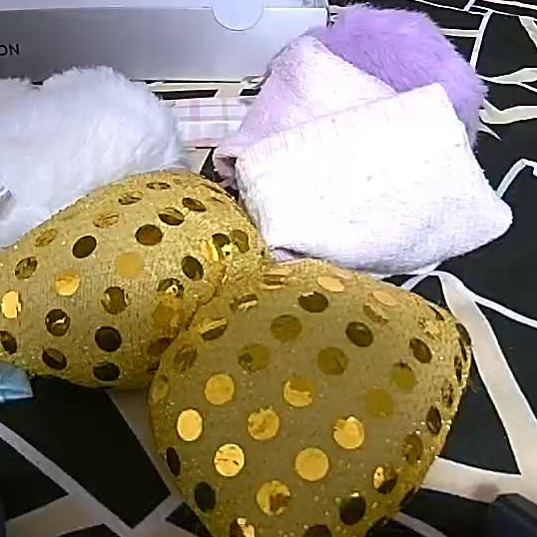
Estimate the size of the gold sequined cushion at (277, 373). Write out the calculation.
True span ≈ 5.7 cm
Endpoints: (206, 302), (403, 499)
Span in pixels = √((403 - 206)² + (499 - 302)²) = 279 px
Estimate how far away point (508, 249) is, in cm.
23.1
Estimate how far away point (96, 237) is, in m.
0.16
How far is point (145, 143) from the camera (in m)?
0.21
